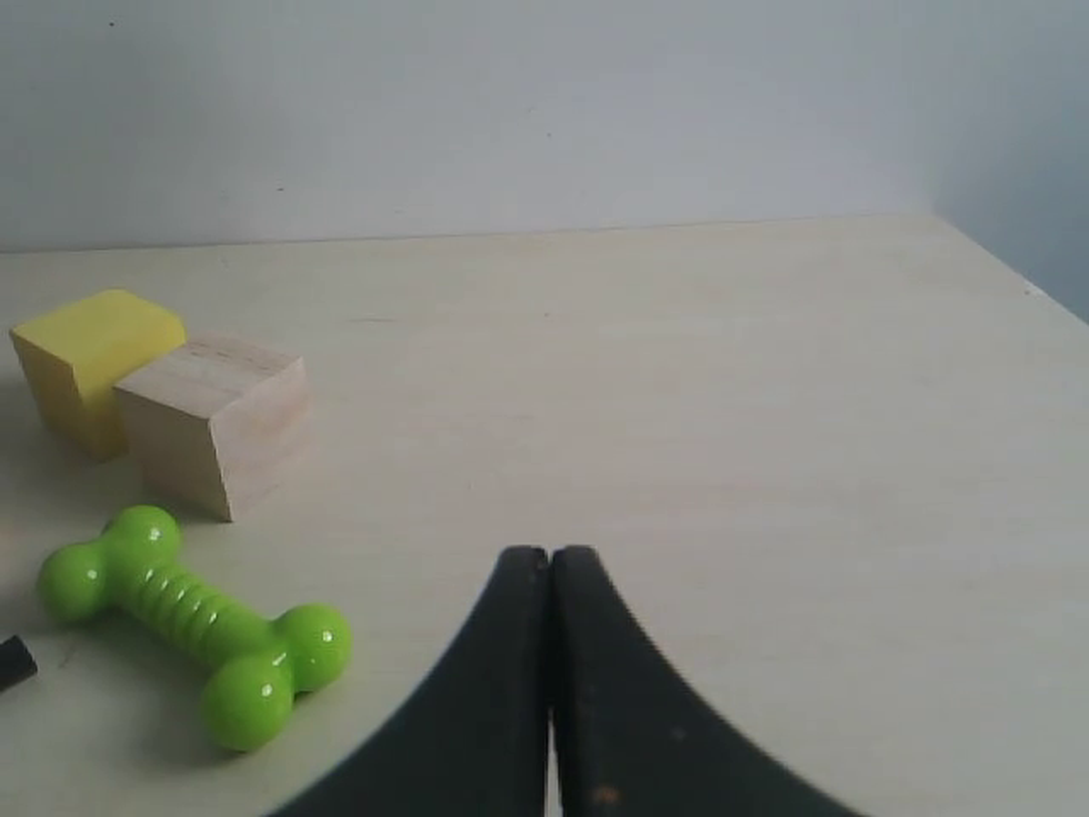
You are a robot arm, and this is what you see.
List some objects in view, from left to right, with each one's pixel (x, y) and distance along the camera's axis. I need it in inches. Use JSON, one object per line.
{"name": "yellow block", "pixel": [72, 356], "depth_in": 16.2}
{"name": "wooden block", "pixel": [215, 422], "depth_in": 14.4}
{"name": "green bone toy", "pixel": [259, 664], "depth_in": 11.5}

